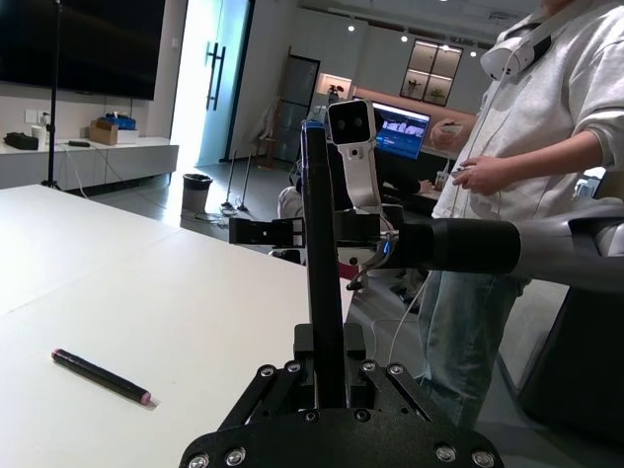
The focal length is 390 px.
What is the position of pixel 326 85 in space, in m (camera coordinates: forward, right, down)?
(6.039, 0.224, -2.306)

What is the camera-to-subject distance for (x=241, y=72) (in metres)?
5.035

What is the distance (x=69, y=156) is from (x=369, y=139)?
3.078 meters

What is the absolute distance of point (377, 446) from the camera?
4.65 inches

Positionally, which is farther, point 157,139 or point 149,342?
point 157,139

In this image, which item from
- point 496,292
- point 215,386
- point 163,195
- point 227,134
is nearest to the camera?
point 215,386

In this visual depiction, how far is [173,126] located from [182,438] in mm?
4242

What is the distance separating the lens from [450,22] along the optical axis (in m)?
5.323

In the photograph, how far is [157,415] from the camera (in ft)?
1.561

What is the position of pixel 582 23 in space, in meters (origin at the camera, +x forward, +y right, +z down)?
(0.773, 0.539, -0.420)

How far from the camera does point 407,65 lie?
19.130ft

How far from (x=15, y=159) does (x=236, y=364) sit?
2.572m

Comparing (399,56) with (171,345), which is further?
(399,56)

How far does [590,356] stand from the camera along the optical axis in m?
1.514

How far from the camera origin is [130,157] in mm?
3399

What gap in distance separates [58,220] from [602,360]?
1900 millimetres

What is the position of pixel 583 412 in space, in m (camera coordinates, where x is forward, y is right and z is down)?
(1.587, 1.123, 0.738)

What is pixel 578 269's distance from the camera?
0.459m

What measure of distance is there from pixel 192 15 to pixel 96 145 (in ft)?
5.777

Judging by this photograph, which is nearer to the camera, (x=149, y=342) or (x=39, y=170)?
(x=149, y=342)

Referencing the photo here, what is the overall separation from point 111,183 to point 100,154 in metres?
0.302

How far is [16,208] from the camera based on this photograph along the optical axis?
2.891ft

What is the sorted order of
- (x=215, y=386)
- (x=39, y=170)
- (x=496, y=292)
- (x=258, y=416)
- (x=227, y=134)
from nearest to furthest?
(x=258, y=416) → (x=215, y=386) → (x=496, y=292) → (x=39, y=170) → (x=227, y=134)
